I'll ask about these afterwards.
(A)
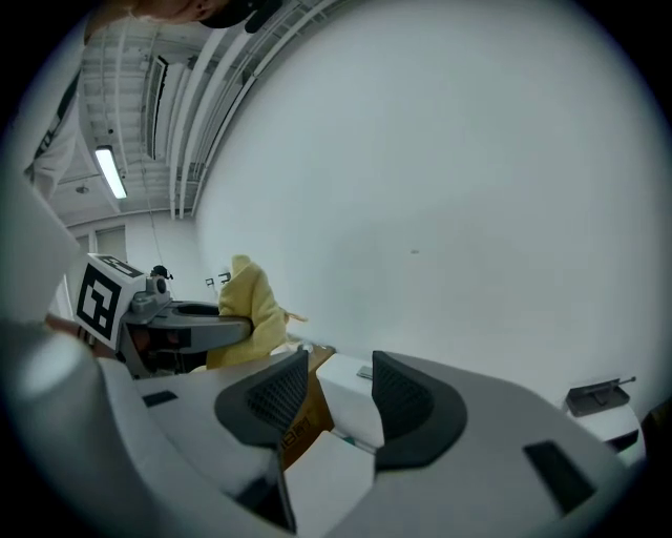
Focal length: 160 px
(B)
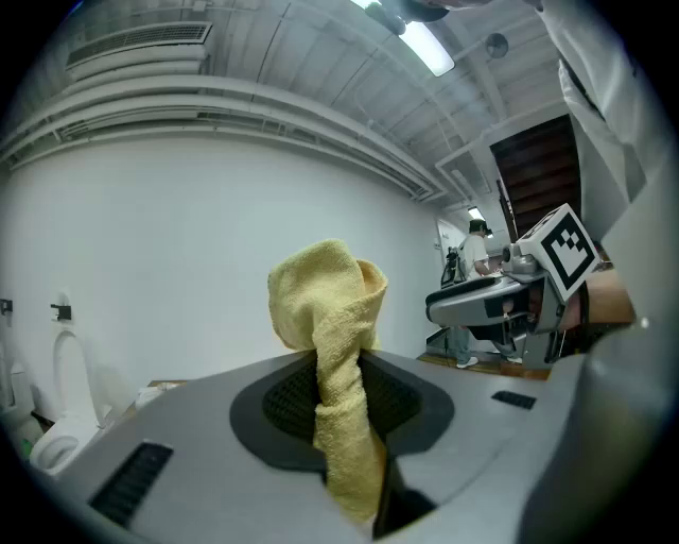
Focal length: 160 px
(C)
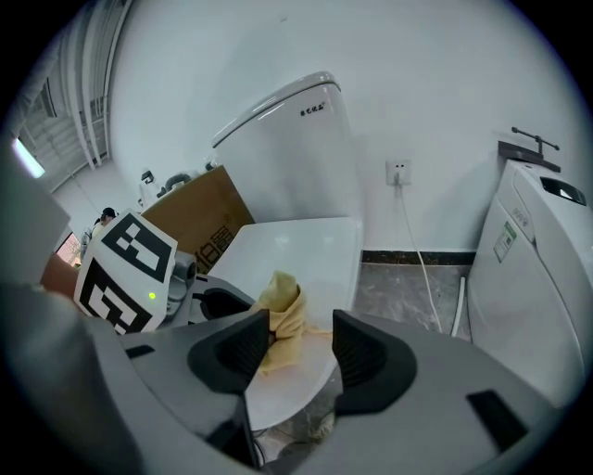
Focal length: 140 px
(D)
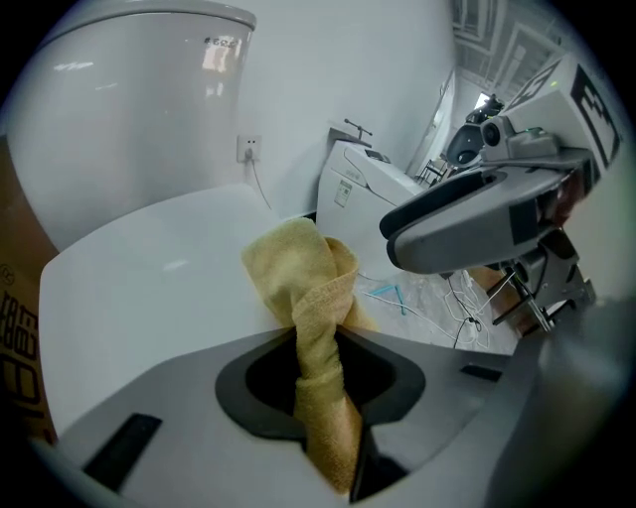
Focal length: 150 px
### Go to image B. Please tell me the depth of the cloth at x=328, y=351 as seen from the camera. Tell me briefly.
About 8.5 cm from the camera.

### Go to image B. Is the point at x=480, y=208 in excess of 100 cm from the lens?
yes

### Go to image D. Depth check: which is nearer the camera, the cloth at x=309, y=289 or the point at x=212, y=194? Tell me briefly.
The cloth at x=309, y=289, by the look of it.

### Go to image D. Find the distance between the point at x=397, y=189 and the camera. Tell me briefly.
Somewhere near 45.4 cm.

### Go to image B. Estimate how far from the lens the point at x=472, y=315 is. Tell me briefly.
Approximately 11.1 cm.

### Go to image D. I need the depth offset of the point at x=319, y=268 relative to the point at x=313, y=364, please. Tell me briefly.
Roughly 2.5 cm farther from the camera.

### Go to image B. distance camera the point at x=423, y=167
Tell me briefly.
Looks like 164.0 cm.

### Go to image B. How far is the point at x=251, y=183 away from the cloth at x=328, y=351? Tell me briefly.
roughly 143.1 cm

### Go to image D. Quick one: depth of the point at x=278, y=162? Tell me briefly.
Depth: 52.3 cm.

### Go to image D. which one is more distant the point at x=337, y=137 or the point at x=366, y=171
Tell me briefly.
The point at x=337, y=137, I'd say.

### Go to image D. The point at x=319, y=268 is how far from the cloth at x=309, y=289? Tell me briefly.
It's about 1.7 cm.

